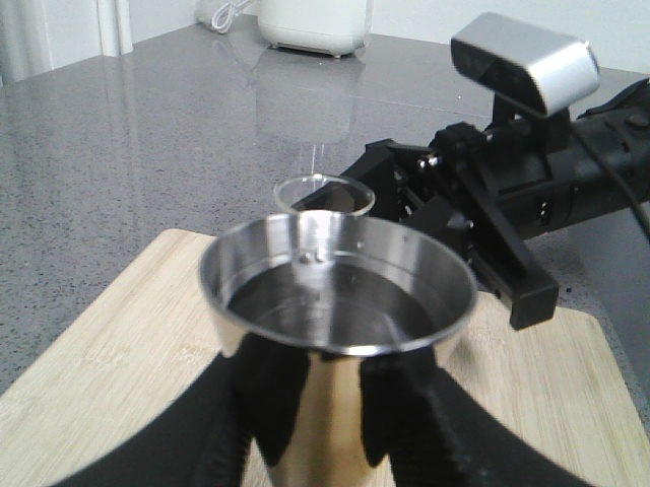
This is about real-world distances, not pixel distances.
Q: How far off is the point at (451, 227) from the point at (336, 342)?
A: 12.4 cm.
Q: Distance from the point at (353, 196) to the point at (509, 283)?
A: 8.7 cm.
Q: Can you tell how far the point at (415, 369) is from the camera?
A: 7.6 cm.
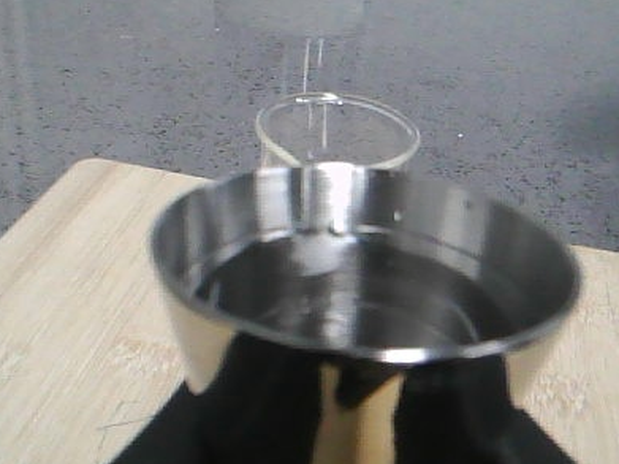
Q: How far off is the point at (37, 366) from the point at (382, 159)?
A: 12.3 cm.
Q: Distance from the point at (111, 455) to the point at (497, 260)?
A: 13.7 cm.
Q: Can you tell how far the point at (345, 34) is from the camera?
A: 52.8 cm.
